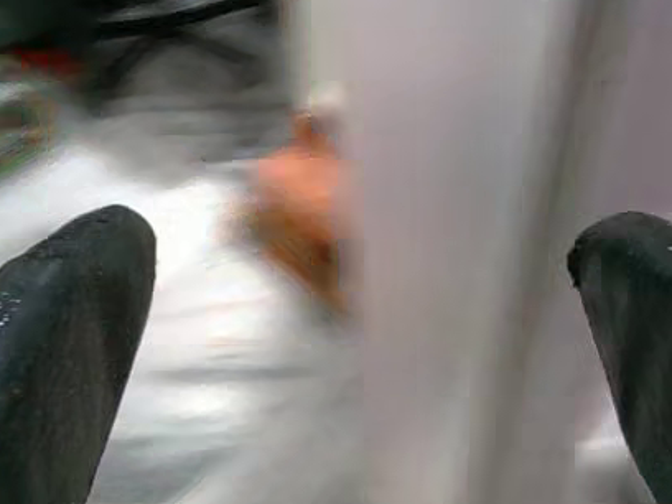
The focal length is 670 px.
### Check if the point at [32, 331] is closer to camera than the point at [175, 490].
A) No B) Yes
B)

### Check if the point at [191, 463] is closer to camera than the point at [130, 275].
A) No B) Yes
A)

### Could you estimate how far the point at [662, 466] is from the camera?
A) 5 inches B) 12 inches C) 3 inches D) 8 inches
C)

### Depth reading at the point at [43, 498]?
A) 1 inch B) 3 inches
B)

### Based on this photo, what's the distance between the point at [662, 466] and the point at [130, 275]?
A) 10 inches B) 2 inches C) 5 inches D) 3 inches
D)

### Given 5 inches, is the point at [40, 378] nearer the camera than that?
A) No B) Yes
B)

